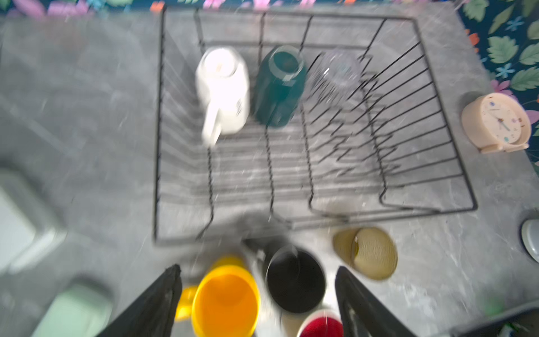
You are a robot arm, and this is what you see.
- required jaw opening for the white mug seen at [221, 69] (cm): 7.3
- farther item, the dish rack seen at [363, 160] vs the white mug seen at [221, 69]: dish rack
- the white mug seen at [221, 69]–the dish rack seen at [363, 160] distance (cm): 32.1
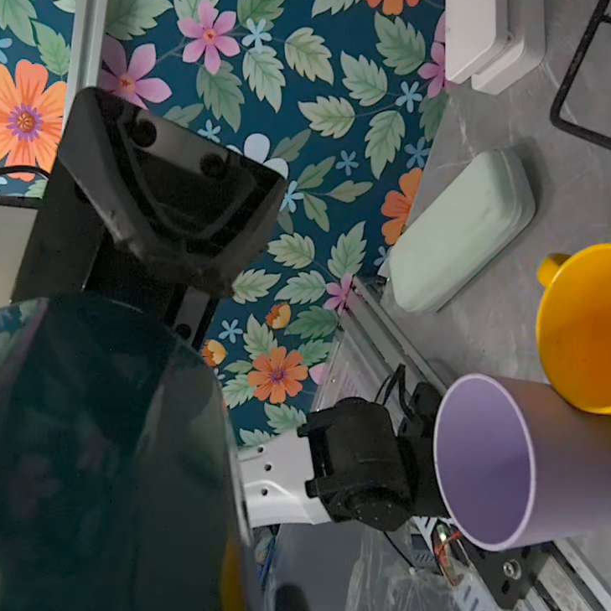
- required jaw opening for the pale green case seen at [480, 214] (cm): 7.5
